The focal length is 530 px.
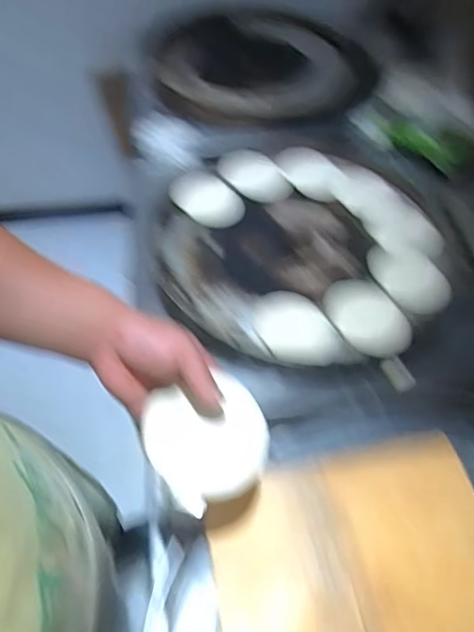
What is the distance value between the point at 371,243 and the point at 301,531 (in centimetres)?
52.7

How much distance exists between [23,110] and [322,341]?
1.365 metres

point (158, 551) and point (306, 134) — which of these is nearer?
point (158, 551)

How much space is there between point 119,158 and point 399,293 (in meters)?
1.139

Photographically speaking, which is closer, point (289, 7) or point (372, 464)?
point (372, 464)

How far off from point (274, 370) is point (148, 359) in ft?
1.071

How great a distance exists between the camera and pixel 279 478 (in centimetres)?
58.6

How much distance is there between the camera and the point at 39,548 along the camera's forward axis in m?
0.352

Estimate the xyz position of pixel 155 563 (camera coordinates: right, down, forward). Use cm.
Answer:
(-9.6, 29.1, 61.6)

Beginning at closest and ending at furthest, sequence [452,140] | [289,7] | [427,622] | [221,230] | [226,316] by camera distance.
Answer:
[427,622] → [226,316] → [221,230] → [452,140] → [289,7]

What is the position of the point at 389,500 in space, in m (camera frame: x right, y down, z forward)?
(0.160, 0.193, 0.553)

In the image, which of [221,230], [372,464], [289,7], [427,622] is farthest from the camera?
[289,7]

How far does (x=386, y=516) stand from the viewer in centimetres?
54.3

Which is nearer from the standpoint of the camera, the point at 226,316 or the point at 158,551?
the point at 158,551

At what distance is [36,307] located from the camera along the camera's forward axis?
1.462 feet

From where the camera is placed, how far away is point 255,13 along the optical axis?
1.224 meters

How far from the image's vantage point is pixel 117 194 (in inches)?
68.75

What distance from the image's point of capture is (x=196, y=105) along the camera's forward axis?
1098mm

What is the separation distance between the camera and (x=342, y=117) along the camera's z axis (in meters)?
1.094

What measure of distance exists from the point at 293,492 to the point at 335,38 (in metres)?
1.094

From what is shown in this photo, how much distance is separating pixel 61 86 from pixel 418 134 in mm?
1063

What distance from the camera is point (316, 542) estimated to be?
539mm

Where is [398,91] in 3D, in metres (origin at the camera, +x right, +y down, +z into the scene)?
(0.343, -0.476, 1.126)
